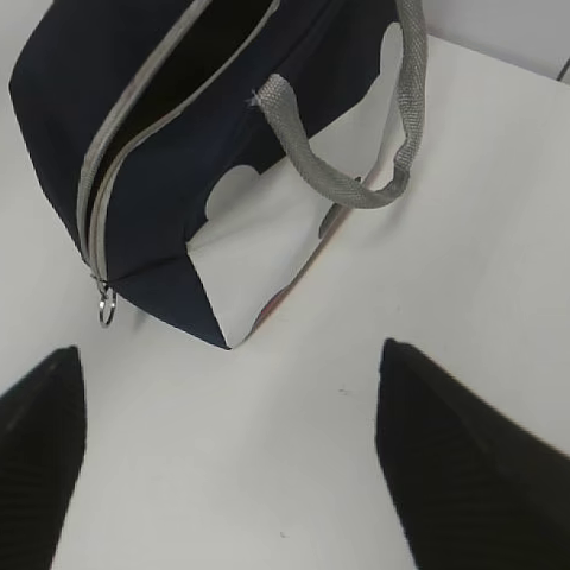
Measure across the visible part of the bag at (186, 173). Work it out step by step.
True span ≈ 21.2 cm
Edges: (37, 173), (409, 173)
Span in the image = 409 - 37 = 372 px
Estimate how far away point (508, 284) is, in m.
0.425
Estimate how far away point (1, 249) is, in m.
0.470
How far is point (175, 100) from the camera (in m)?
0.245
